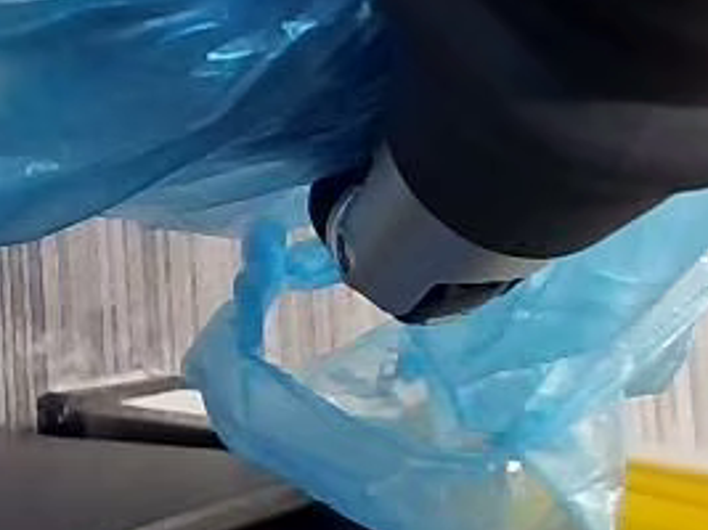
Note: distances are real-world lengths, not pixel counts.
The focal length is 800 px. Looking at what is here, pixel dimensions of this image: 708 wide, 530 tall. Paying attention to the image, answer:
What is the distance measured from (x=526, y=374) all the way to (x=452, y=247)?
0.038 meters

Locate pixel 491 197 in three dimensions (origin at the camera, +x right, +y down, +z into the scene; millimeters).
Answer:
(15, -7, 87)

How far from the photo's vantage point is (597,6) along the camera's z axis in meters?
0.062

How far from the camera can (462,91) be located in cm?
7.7

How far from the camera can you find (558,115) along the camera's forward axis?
73mm

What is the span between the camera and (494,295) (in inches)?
4.67

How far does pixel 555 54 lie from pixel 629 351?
0.245ft

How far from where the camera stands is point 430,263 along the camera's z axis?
10.7 centimetres

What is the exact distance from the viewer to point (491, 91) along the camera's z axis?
7.4cm

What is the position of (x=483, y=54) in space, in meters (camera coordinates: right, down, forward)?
(0.012, -0.020, 0.072)

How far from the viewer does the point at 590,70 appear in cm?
6.9

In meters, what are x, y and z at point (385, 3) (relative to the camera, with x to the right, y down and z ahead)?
(0.003, -0.027, 0.079)

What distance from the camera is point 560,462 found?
0.422ft

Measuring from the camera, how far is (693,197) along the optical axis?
127 mm
